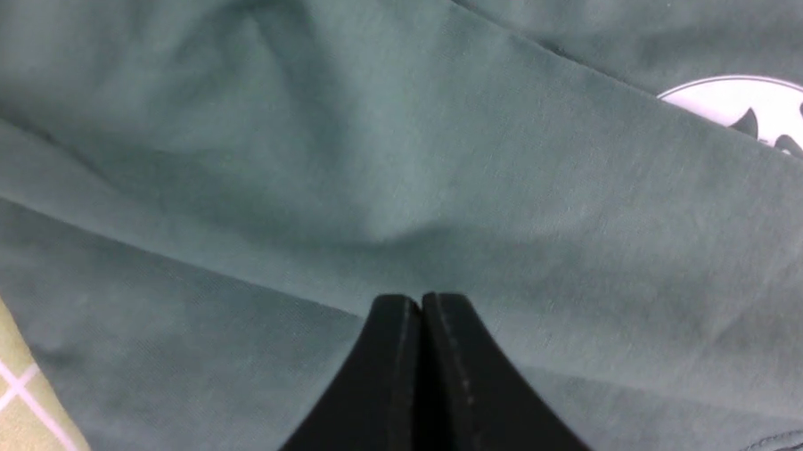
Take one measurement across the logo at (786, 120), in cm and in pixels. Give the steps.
Physical size ≈ 1.9 cm
Endpoints: (775, 147), (802, 86)
Size in pixels = √((802 - 775)² + (147 - 86)²) = 67 px
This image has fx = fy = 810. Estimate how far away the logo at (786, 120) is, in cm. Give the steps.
Distance from the camera = focal length × physical size / size in pixels = 810 × 1.9 / 67 = 23.0 cm
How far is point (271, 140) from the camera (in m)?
0.235
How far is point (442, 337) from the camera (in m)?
0.099
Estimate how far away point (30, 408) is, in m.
0.243
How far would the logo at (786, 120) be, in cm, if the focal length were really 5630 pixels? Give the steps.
Distance from the camera = focal length × physical size / size in pixels = 5630 × 1.9 / 67 = 159.7 cm
